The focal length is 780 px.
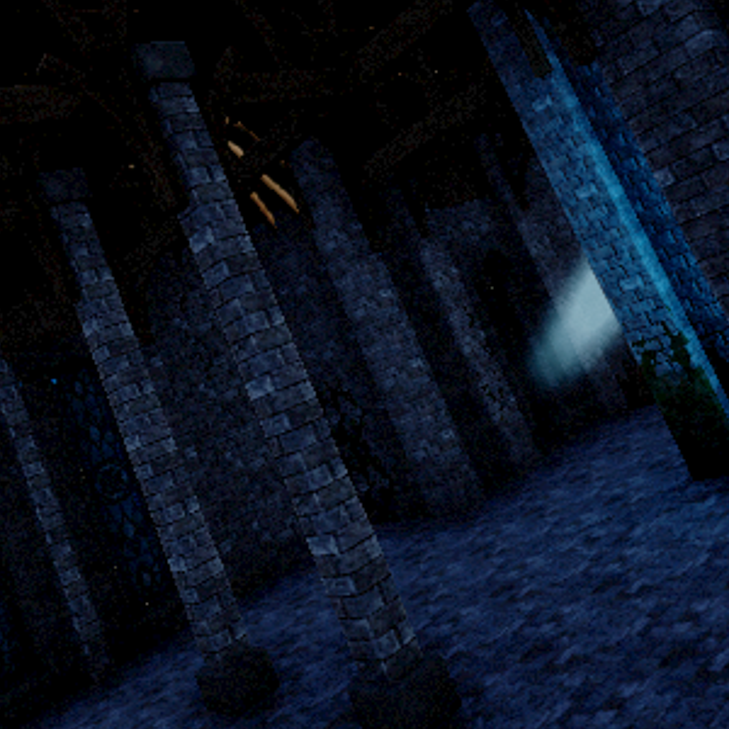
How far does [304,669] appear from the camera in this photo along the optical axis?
10.5 meters

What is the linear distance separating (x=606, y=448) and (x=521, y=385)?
7.77ft

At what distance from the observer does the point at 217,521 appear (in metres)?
15.6

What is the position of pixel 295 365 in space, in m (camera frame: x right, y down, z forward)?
(-0.73, -0.01, 7.88)

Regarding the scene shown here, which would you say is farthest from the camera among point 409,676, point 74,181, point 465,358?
point 465,358

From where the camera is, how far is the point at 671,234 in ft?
38.2

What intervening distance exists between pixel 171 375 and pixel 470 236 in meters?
7.71

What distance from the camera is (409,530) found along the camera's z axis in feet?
52.1

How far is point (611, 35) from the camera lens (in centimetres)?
783

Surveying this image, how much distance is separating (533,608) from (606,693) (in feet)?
7.93

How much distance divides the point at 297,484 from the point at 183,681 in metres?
5.68

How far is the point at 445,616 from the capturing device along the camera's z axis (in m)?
10.6

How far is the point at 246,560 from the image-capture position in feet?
52.2

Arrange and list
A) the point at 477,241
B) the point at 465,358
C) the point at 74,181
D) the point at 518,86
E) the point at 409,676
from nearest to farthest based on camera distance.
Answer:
the point at 409,676 → the point at 74,181 → the point at 518,86 → the point at 465,358 → the point at 477,241

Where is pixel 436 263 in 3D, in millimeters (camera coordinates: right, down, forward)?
(1458, -2233, 17028)

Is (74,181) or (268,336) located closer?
(268,336)

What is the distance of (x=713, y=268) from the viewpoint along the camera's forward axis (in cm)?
796

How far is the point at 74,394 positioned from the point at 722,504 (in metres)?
10.9

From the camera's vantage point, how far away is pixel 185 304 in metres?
16.4

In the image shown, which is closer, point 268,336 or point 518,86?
point 268,336

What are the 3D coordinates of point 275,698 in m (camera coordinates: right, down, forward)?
(-1.15, 3.98, 9.89)

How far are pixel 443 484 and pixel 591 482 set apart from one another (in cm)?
268
